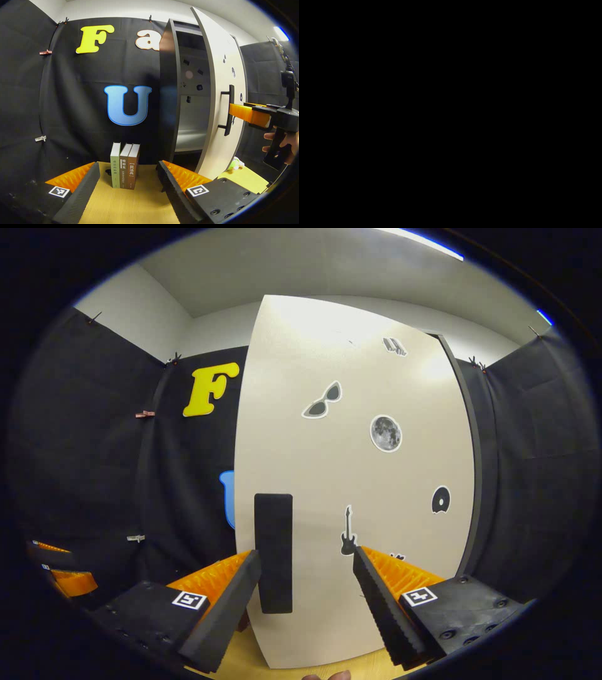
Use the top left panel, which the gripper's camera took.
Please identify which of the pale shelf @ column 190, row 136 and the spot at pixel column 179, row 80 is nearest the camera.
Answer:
the spot at pixel column 179, row 80
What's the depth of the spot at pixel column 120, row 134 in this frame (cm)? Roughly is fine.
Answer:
84 cm
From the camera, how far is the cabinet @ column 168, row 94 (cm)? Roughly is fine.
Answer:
55 cm
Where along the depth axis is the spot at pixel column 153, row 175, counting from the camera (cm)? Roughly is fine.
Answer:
69 cm
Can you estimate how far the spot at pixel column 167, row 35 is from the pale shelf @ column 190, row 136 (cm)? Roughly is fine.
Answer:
61 cm
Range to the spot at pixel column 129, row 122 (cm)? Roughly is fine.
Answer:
84 cm
